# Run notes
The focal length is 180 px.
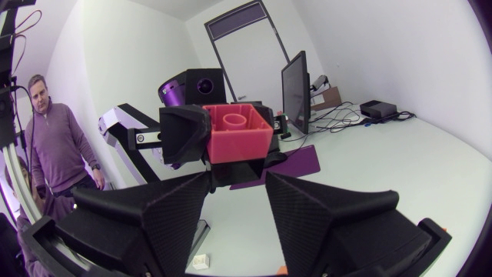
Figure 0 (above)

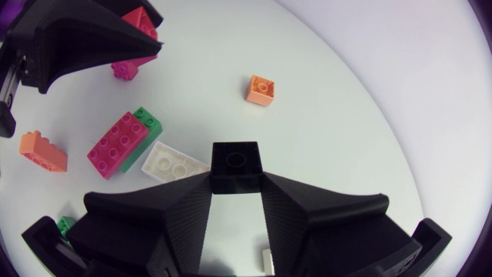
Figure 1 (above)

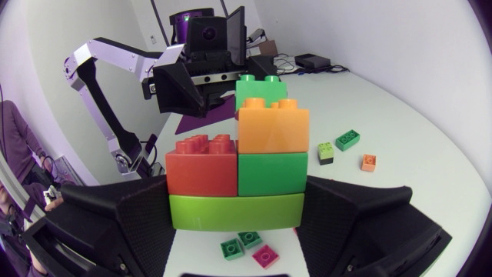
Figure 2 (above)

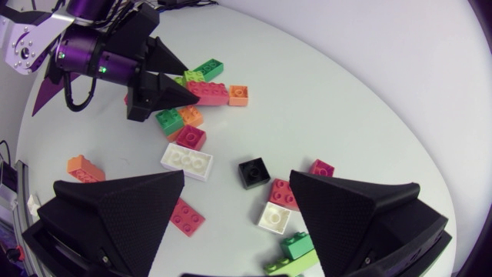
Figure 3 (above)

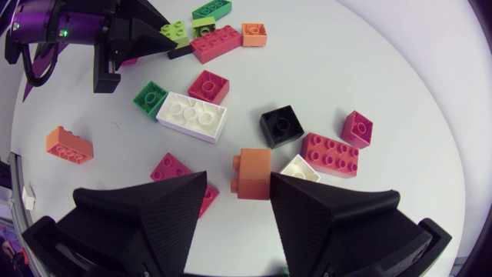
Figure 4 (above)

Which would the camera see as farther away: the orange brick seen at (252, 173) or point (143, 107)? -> point (143, 107)
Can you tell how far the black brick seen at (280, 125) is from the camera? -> 0.166 m
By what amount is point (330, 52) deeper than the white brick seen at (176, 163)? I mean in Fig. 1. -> 0.251 m
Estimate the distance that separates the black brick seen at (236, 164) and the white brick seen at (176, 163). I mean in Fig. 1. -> 0.062 m
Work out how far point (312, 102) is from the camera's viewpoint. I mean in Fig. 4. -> 0.194 m
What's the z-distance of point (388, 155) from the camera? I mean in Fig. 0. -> 0.405 m
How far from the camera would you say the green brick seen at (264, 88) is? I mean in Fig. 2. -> 0.110 m
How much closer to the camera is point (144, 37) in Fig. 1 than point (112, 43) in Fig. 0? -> 1.108 m
